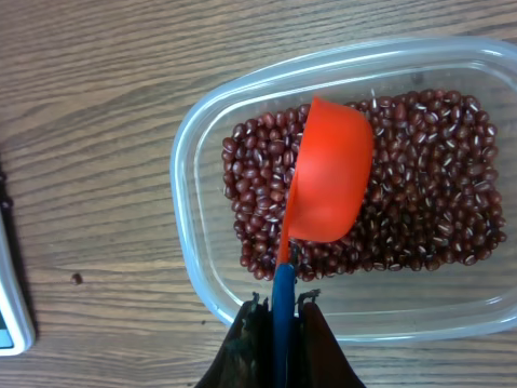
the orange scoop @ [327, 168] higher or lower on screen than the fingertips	Higher.
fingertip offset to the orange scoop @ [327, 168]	Right 1 centimeter, up 2 centimeters, forward 5 centimeters.
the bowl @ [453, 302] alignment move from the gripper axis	Move 10 centimeters to the right and 8 centimeters down.
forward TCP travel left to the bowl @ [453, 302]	9 centimeters.
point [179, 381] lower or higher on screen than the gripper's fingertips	Lower.
